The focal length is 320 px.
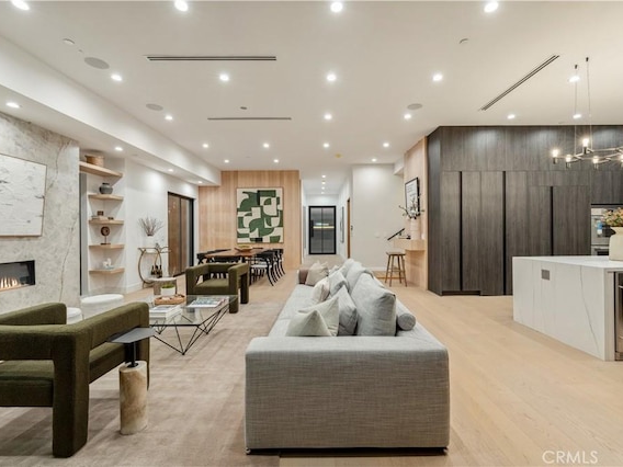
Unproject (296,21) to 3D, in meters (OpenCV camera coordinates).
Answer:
(-0.13, -1.98, 3.01)

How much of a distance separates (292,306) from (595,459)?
2471mm

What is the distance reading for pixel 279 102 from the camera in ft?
16.2

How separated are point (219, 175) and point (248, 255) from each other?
4555 millimetres

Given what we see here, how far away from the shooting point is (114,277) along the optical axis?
678cm

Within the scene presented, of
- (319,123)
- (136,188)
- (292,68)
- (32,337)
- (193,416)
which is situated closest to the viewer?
(32,337)

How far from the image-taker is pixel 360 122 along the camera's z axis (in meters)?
5.82

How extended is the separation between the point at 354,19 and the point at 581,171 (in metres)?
5.69

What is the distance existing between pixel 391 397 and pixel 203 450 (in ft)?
3.68

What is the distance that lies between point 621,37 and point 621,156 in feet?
4.57

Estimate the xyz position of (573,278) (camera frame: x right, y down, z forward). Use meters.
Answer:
(2.79, 0.48, 3.34)

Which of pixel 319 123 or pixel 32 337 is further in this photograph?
pixel 319 123

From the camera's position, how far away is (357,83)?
4275mm

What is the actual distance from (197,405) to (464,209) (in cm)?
558

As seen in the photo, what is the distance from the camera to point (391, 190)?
9.43 meters

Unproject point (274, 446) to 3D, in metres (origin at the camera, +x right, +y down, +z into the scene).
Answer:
(-0.20, 1.18, 1.79)

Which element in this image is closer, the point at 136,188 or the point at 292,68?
the point at 292,68

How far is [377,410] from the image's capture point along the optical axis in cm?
174

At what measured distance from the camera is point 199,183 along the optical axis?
406 inches

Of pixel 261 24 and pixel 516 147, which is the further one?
pixel 516 147

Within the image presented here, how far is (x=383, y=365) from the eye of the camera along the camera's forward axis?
1739mm

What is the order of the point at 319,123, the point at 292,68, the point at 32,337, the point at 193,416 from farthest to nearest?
the point at 319,123, the point at 292,68, the point at 193,416, the point at 32,337

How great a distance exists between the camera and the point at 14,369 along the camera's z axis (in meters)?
1.94
